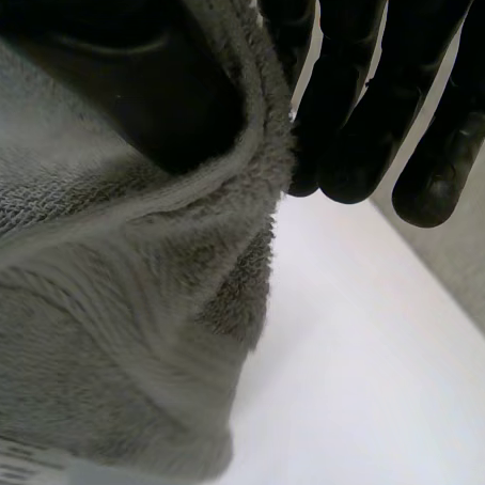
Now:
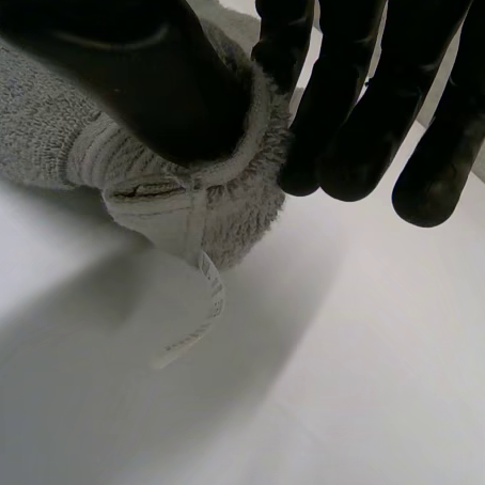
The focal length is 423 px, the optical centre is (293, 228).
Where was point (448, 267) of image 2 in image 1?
[422, 430]
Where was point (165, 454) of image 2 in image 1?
out of view
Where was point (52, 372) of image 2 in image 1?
out of view
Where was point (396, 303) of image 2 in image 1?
[365, 467]
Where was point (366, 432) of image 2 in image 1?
out of view
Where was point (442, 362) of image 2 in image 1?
out of view
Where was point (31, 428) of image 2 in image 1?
out of view
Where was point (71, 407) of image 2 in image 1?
out of view
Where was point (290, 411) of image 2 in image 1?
out of view
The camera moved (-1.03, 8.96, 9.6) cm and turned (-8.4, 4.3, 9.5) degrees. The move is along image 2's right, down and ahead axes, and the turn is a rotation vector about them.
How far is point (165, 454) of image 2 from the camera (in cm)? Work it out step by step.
Match in image 1: out of view, so can't triangulate
Depth by eye ~ 15.8 cm
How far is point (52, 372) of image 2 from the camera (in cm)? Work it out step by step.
Match in image 1: out of view, so can't triangulate
Depth by eye ~ 15.2 cm
